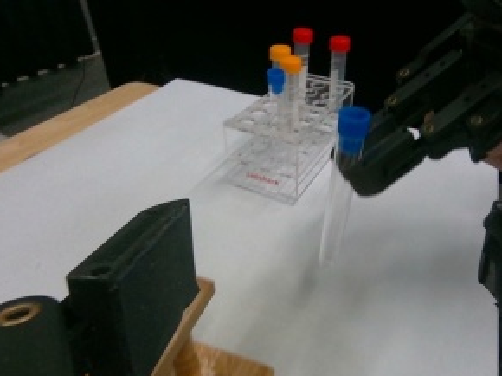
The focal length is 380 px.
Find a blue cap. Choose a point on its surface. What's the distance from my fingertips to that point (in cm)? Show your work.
Where the fingertips would meet: pixel (334, 233), depth ≈ 11.4 cm
Blue cap: pixel (355, 116), depth ≈ 18.3 cm
Forward = object depth - fingertip depth = 18.3 - 11.4 = 6.9 cm
Right of the fingertips ≈ 1.6 cm
Down from the fingertips ≈ -5.2 cm
Total distance = √(forward² + right² + down²) = √(6.9² + 1.6² + (-5.2)²) = 8.8 cm
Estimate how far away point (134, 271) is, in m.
0.067
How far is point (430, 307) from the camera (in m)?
0.291
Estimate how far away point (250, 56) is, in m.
1.148
